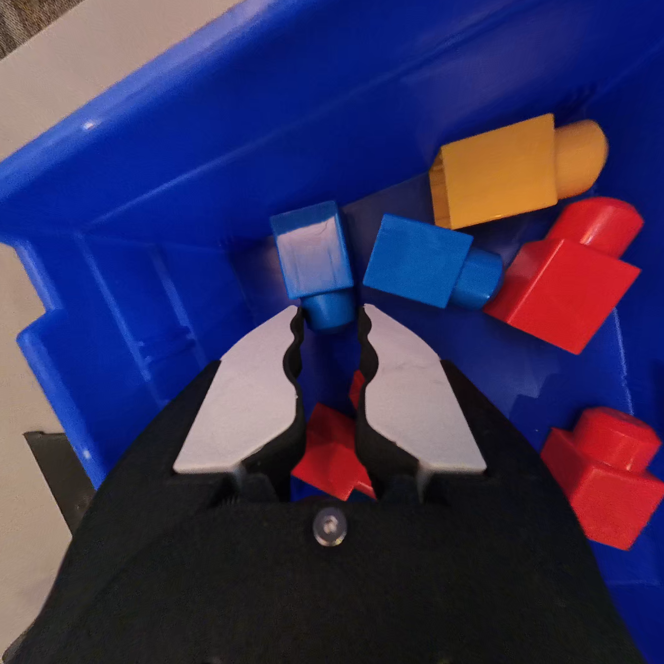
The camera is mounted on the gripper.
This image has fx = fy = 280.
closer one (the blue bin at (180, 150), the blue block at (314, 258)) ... blue bin
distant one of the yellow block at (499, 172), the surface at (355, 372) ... surface at (355, 372)
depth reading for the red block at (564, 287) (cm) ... 11.0
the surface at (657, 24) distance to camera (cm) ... 7.8
